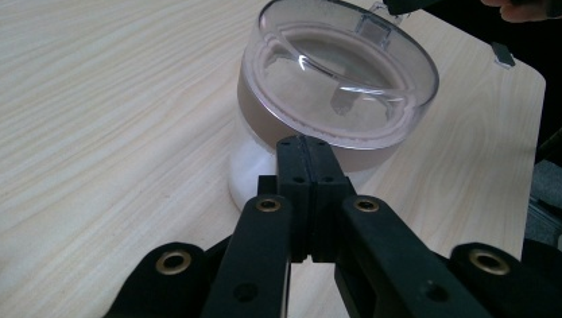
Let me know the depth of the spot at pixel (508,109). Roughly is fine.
31 centimeters

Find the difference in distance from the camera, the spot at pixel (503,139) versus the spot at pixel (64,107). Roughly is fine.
9 centimeters

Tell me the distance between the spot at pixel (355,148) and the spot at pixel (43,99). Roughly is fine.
21 centimeters

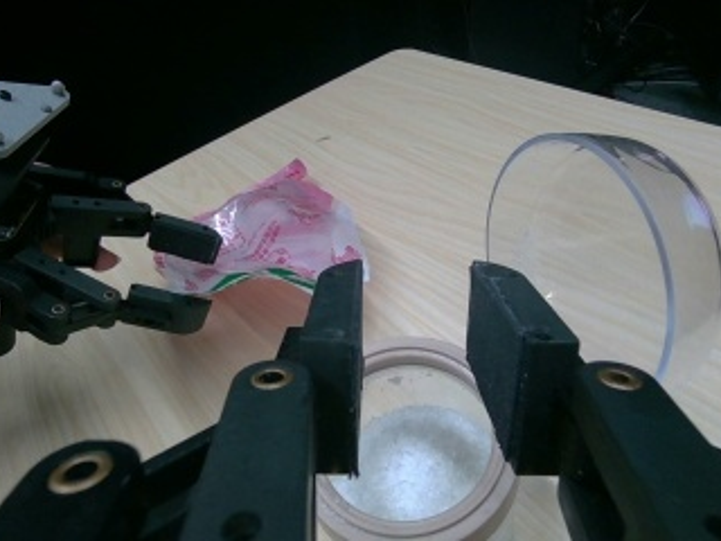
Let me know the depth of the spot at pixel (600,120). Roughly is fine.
45 centimeters

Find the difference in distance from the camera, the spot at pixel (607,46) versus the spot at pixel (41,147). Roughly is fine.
142 centimeters

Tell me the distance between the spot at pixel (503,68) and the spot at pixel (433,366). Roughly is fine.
155 centimeters

